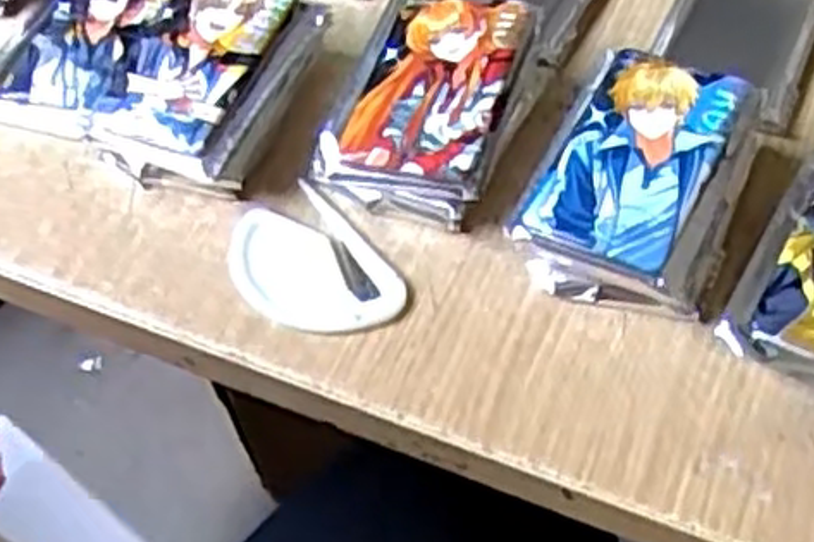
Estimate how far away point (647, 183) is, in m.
0.388
